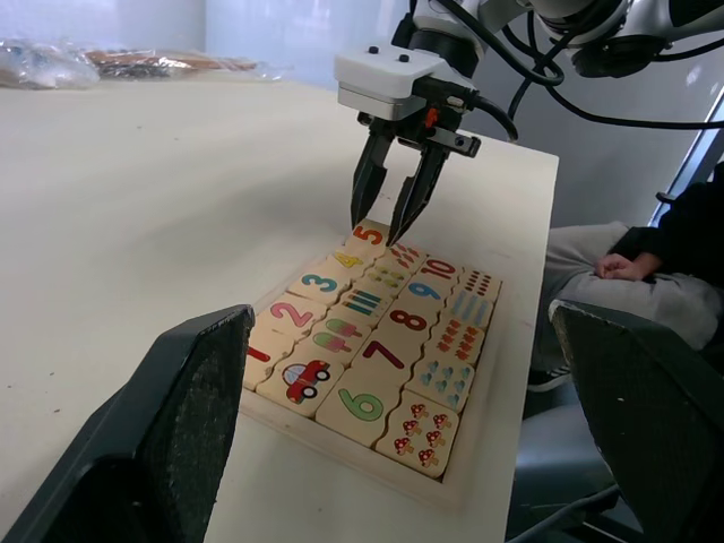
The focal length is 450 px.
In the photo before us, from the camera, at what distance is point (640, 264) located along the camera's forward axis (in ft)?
3.411

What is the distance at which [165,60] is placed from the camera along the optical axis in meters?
0.706

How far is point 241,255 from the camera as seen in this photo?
288 millimetres

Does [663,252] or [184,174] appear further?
[663,252]

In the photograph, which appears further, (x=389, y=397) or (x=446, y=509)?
(x=389, y=397)

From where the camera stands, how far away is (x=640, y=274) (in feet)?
3.370

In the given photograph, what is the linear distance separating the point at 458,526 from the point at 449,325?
0.120m

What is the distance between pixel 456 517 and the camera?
162 mm

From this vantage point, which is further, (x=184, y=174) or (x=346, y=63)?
(x=184, y=174)

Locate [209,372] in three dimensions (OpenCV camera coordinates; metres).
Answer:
(-0.027, 0.018, 0.077)

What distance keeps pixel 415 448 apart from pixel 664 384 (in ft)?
0.429

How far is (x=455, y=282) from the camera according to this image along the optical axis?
307 millimetres

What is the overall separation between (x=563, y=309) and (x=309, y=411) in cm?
12.3

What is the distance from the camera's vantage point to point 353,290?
27.4 centimetres

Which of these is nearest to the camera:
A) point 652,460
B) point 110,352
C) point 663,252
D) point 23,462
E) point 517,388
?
point 652,460

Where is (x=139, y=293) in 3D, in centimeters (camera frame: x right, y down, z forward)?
(-11.8, 1.2, 23.4)

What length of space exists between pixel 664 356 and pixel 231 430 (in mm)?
80

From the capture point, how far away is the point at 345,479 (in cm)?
16.7

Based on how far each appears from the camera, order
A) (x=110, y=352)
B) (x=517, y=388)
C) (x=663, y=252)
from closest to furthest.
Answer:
(x=110, y=352), (x=517, y=388), (x=663, y=252)

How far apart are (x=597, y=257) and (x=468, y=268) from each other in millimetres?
927

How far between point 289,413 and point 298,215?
0.200m

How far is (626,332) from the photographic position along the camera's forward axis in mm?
78

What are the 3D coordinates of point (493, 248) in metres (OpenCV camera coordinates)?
(0.110, -0.018, 0.380)
